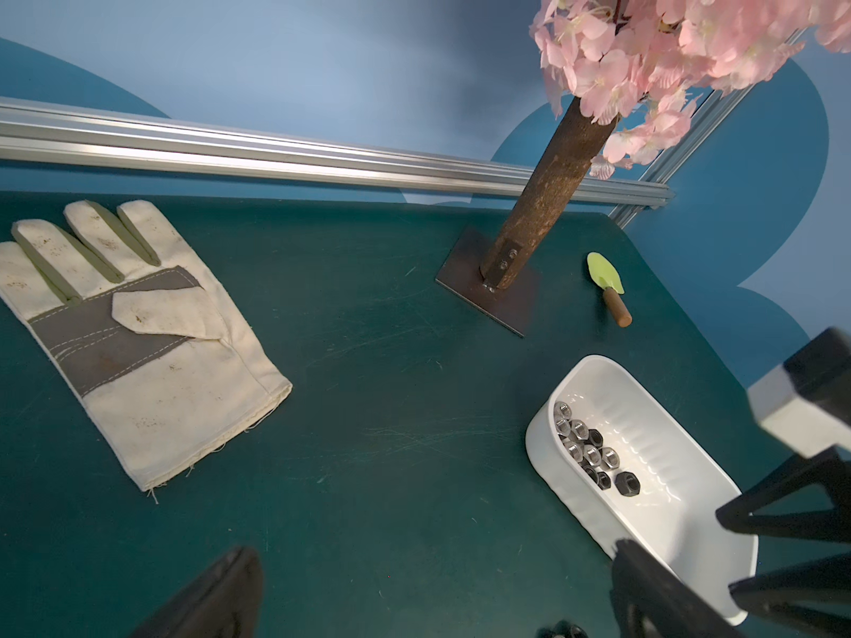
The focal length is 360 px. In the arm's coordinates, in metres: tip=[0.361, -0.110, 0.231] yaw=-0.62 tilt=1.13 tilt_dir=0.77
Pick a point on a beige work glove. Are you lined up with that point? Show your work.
Beige work glove: pixel (134, 331)
Going straight down, the gripper lands at: (328, 589)
Gap right in the image ≈ -0.185 m
Gap up in the image ≈ 0.163 m
Image right, in the arm's axes = (cos(yaw), sin(yaw)) = (cos(-0.62), sin(-0.62)) = (0.814, -0.581)
Image up, in the arm's axes = (-sin(yaw), cos(yaw)) = (0.581, 0.814)
Move = gap right × image right + gap up × image up = -0.185 × (0.814, -0.581) + 0.163 × (0.581, 0.814) = (-0.056, 0.240) m
Target = tip + move = (0.361, -0.110) + (-0.056, 0.240) = (0.305, 0.130) m
Distance to move = √((-0.056)² + 0.240²) = 0.246 m
Lined up (within 0.02 m)? 0.246 ≥ 0.02, so no
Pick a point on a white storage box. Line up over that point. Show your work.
White storage box: pixel (665, 442)
Going straight down, the gripper lands at: (328, 589)
Gap right in the image ≈ 0.363 m
Gap up in the image ≈ 0.141 m
Image right, in the arm's axes = (cos(yaw), sin(yaw)) = (cos(-0.62), sin(-0.62)) = (0.814, -0.581)
Image up, in the arm's axes = (-sin(yaw), cos(yaw)) = (0.581, 0.814)
Move = gap right × image right + gap up × image up = 0.363 × (0.814, -0.581) + 0.141 × (0.581, 0.814) = (0.377, -0.096) m
Target = tip + move = (0.361, -0.110) + (0.377, -0.096) = (0.738, -0.206) m
Distance to move = √(0.377² + (-0.096)²) = 0.389 m
Lined up already (within 0.02 m)? 0.389 ≥ 0.02, so no
